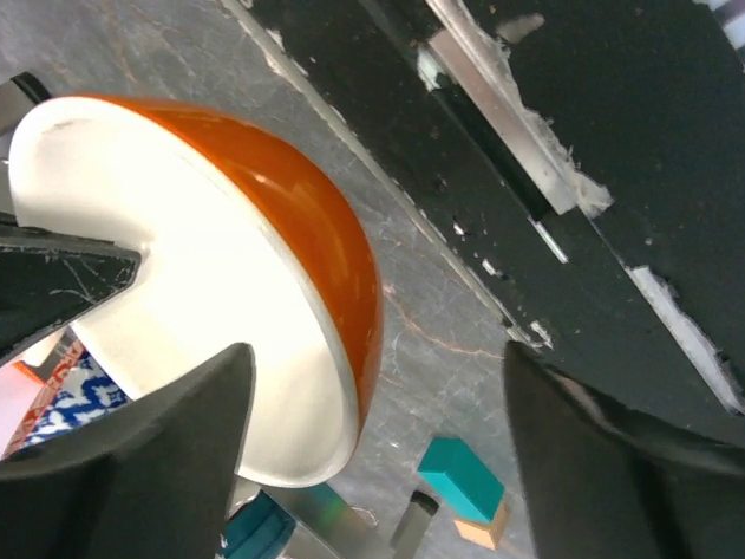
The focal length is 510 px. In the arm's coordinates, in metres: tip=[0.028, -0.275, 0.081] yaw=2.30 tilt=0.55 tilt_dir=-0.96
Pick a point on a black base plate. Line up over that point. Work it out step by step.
Black base plate: at (631, 142)
Spot straight below the gripper: (376, 349)
Error right in the image: about 0.042 m
Error up in the image: about 0.047 m
Image right, in the arm's axes = (cos(yaw), sin(yaw)) = (cos(2.30), sin(2.30)) = (-0.666, 0.746)
Image up, in the arm's axes = (-sin(yaw), cos(yaw)) = (-0.746, -0.666)
Move = error right * image right + error up * image up = 0.042 * (-0.666, 0.746) + 0.047 * (-0.746, -0.666) = (-0.063, 0.000) m
Goal = tip + move = (0.028, -0.275) + (-0.063, 0.000) = (-0.035, -0.275) m
Length of the move = sqrt((-0.063)^2 + 0.000^2) = 0.063 m
Already lined up (within 0.02 m)? 0.063 >= 0.02, so no
